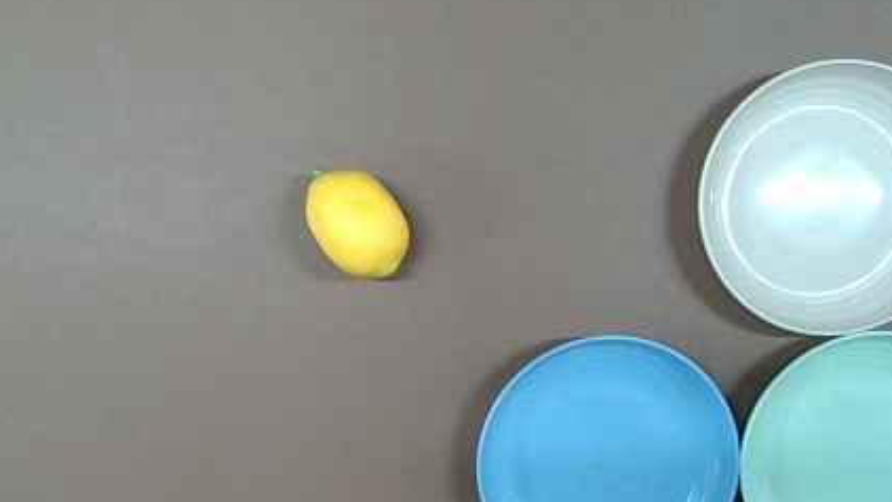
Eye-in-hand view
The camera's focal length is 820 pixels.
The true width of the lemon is 6.9 centimeters.
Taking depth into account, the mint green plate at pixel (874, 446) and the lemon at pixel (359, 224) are 43.3 centimeters apart.
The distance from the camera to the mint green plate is 62.4 centimeters.
